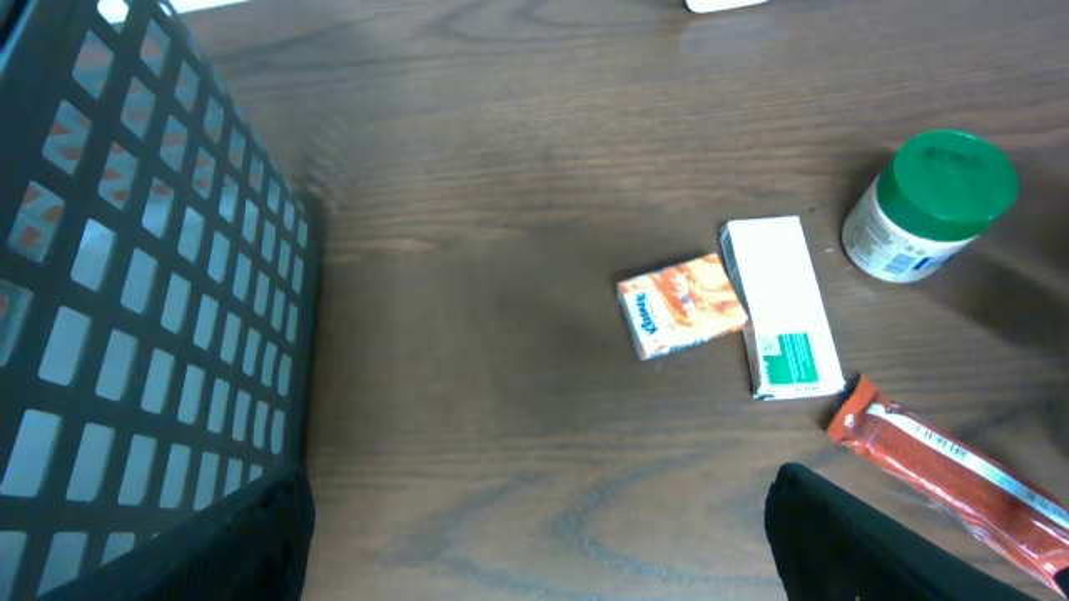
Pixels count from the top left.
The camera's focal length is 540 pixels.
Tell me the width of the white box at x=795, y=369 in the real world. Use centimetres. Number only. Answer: 4.7
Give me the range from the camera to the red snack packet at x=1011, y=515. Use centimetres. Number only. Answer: 30.3
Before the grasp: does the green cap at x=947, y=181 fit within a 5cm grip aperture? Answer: No
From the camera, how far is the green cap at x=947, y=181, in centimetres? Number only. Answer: 31.4
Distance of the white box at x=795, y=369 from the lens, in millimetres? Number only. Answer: 341
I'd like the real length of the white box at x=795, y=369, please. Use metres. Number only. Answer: 0.123
